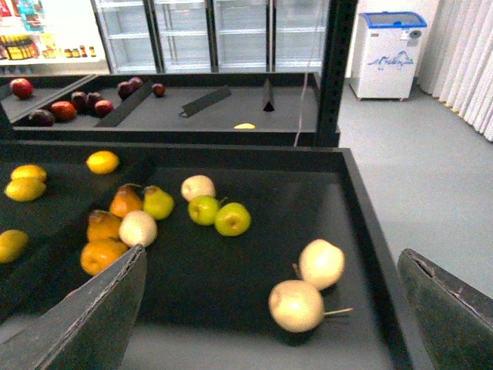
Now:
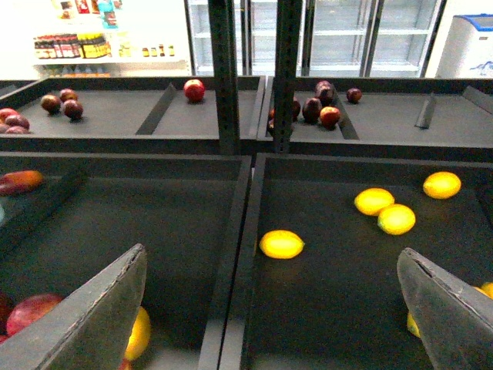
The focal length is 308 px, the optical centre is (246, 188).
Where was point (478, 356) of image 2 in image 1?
on the gripper
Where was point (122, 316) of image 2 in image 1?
on the gripper
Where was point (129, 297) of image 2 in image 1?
on the gripper
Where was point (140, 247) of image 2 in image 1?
on the gripper
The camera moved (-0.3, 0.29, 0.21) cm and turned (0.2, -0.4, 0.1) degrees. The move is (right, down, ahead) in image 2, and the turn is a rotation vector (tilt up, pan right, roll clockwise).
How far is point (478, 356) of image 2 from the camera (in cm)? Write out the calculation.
In image 1: it moves with the camera, so can't triangulate
Depth by eye ≈ 7.0 cm
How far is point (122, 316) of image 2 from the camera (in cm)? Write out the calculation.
In image 1: it moves with the camera, so can't triangulate
Depth by eye ≈ 8.3 cm
